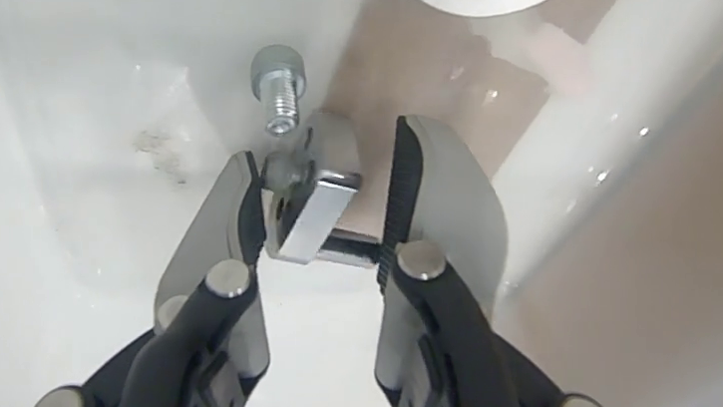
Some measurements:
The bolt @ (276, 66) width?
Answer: About 1.2 centimetres.
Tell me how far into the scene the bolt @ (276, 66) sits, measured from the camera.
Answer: Its depth is about 10.7 centimetres.
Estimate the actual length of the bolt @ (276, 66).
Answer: I'd say 2.0 centimetres.
